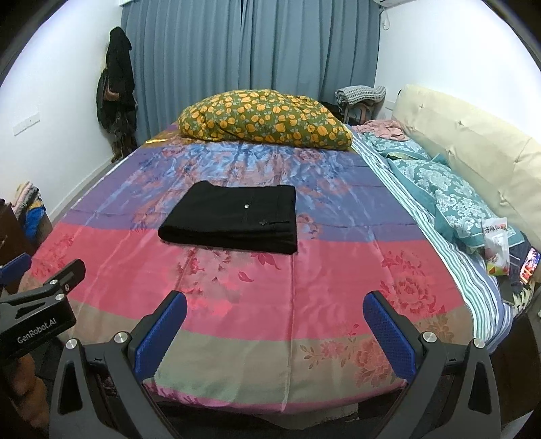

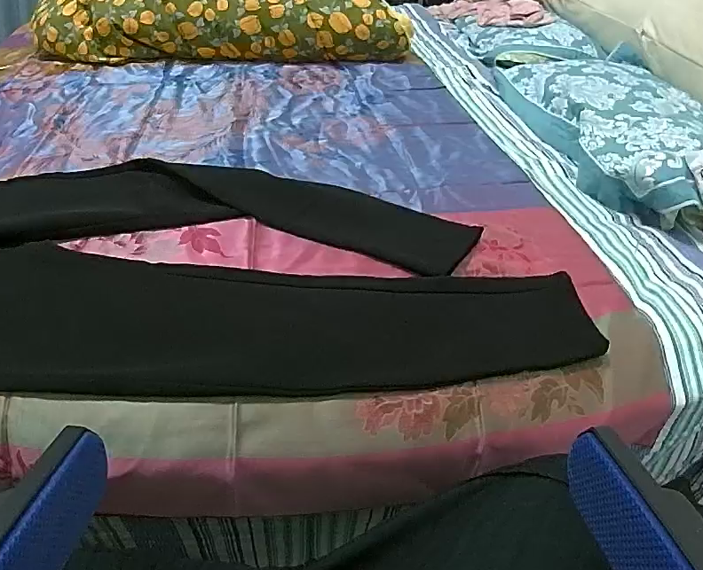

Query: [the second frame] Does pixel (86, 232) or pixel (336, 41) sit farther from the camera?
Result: Pixel (336, 41)
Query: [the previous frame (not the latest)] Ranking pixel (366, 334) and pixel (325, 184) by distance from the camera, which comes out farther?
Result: Pixel (325, 184)
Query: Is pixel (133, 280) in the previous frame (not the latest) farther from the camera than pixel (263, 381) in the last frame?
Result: No
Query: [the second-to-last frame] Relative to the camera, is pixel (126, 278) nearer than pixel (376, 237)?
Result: Yes
